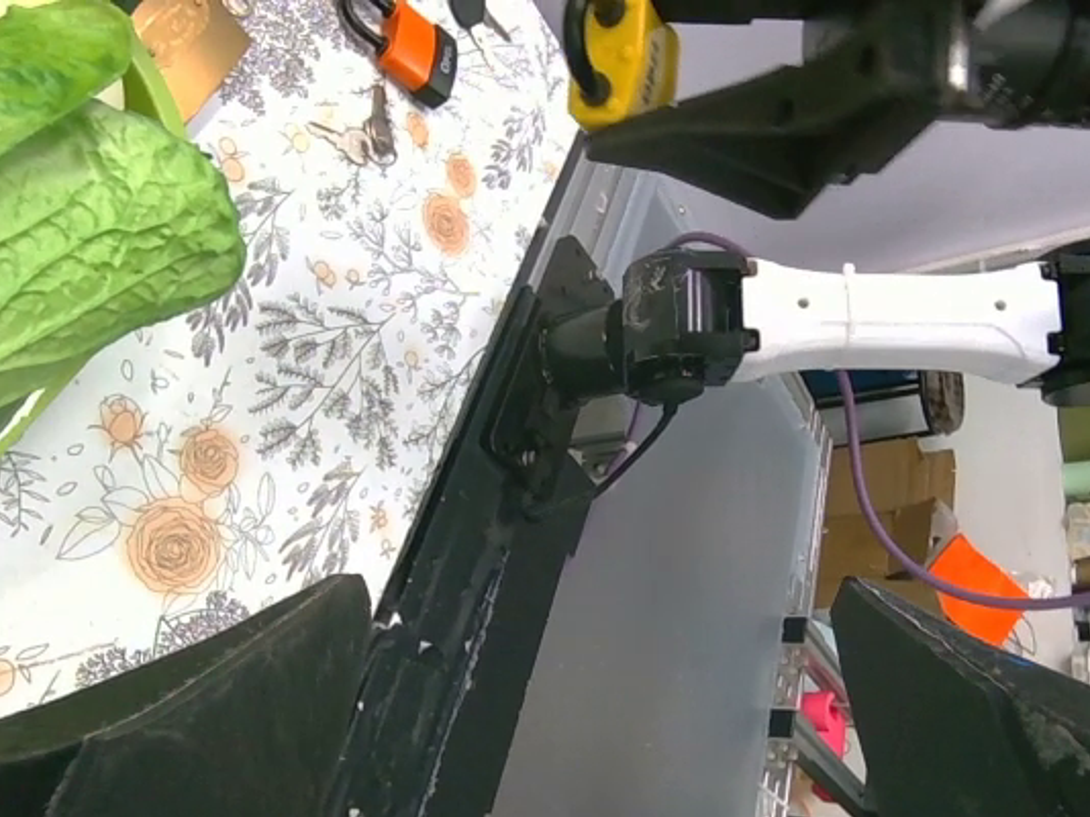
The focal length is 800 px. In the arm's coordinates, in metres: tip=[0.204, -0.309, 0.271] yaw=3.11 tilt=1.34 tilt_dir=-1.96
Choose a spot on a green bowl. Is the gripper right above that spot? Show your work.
Green bowl: pixel (150, 97)
Going straight down, the gripper lands at: (19, 647)
Offset right in the image ≈ -0.026 m (as if seen from straight overhead; perspective puts the point's pixel right of the landing spot)
Offset up in the image ≈ 0.173 m
Image right, in the arm's axes = (cos(yaw), sin(yaw)) = (cos(3.11), sin(3.11)) = (-1.000, 0.032)
Image up, in the arm's axes = (-sin(yaw), cos(yaw)) = (-0.032, -1.000)
Move = offset right × image right + offset up × image up = -0.026 × (-1.000, 0.032) + 0.173 × (-0.032, -1.000) = (0.020, -0.174) m
Goal = tip + move = (0.204, -0.309) + (0.020, -0.174) = (0.224, -0.483) m
Distance to move = √(0.020² + (-0.174)²) = 0.175 m
Lined up (within 0.02 m)? 0.175 ≥ 0.02, so no
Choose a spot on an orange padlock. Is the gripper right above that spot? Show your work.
Orange padlock: pixel (413, 50)
Going straight down, the gripper lands at: (19, 647)
Offset right in the image ≈ 0.124 m
Offset up in the image ≈ 0.345 m
Image right, in the arm's axes = (cos(yaw), sin(yaw)) = (cos(3.11), sin(3.11)) = (-1.000, 0.032)
Image up, in the arm's axes = (-sin(yaw), cos(yaw)) = (-0.032, -1.000)
Move = offset right × image right + offset up × image up = 0.124 × (-1.000, 0.032) + 0.345 × (-0.032, -1.000) = (-0.135, -0.341) m
Goal = tip + move = (0.204, -0.309) + (-0.135, -0.341) = (0.069, -0.650) m
Distance to move = √((-0.135)² + (-0.341)²) = 0.367 m
Lined up (within 0.02 m)? 0.367 ≥ 0.02, so no
